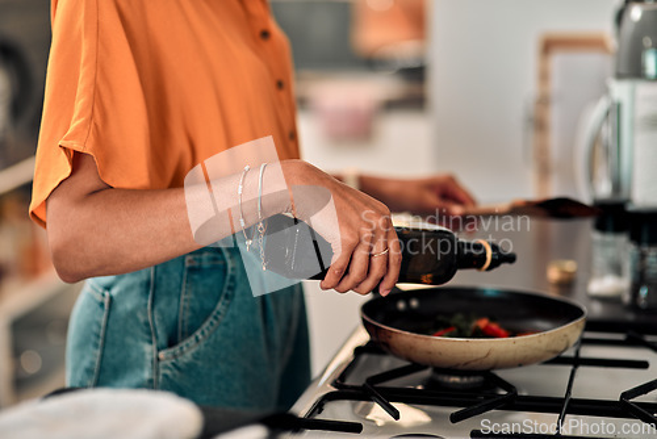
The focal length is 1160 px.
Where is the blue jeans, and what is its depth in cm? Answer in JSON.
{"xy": [191, 334], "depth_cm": 137.1}
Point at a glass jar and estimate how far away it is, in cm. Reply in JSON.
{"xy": [610, 251], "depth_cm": 156.3}
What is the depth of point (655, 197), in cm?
153.5
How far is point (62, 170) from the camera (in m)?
1.19
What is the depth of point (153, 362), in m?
1.36
